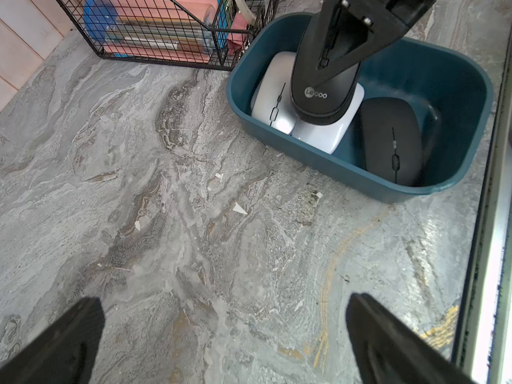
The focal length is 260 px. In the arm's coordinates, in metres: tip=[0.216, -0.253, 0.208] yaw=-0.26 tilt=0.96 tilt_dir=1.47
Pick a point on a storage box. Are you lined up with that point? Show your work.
Storage box: at (354, 177)
Going straight down, the gripper lands at: (267, 300)
Offset right in the picture: about 0.095 m
Offset up in the picture: about 0.100 m
Picture right, in the arm's axes = (cos(yaw), sin(yaw)) = (cos(-0.26), sin(-0.26)) = (0.966, -0.257)
Picture up, in the arm's axes = (-sin(yaw), cos(yaw)) = (0.257, 0.966)
Move = offset right * picture right + offset up * picture up = 0.095 * (0.966, -0.257) + 0.100 * (0.257, 0.966) = (0.117, 0.072) m
New position = tip + move = (0.216, -0.253) + (0.117, 0.072) = (0.333, -0.181) m
Length of the move = sqrt(0.117^2 + 0.072^2) = 0.137 m
Lined up (within 0.02 m)? 0.137 >= 0.02, so no
